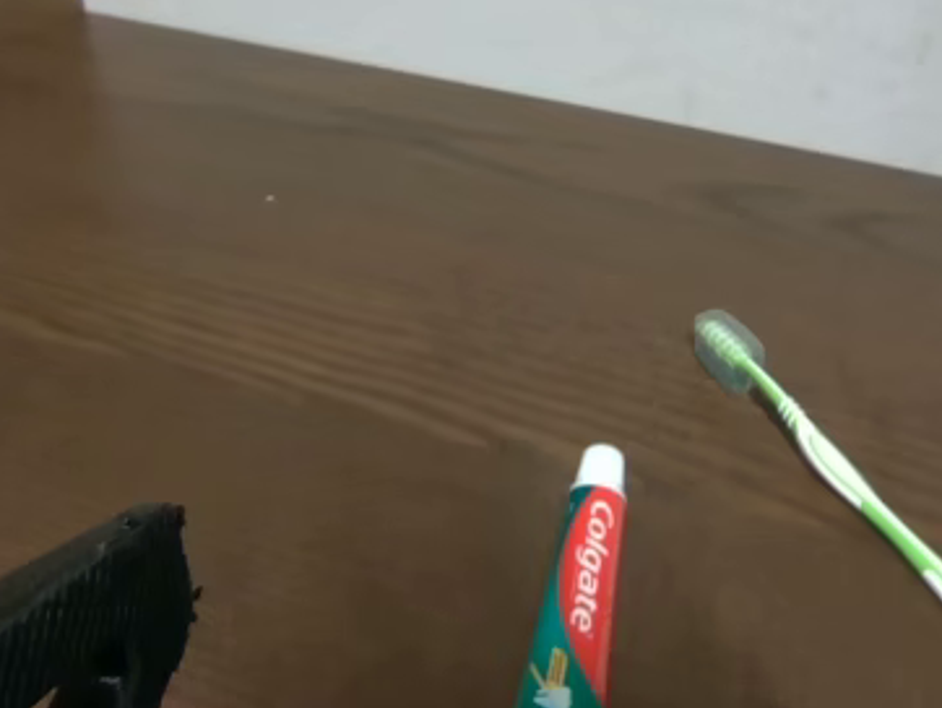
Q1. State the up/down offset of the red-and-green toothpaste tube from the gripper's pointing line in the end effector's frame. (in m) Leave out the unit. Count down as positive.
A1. 0.139

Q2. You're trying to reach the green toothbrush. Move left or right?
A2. right

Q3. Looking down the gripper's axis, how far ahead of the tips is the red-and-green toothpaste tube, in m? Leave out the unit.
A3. 0.089

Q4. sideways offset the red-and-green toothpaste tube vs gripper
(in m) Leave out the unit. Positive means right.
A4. -0.002

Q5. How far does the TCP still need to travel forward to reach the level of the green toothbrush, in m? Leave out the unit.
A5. 0.239

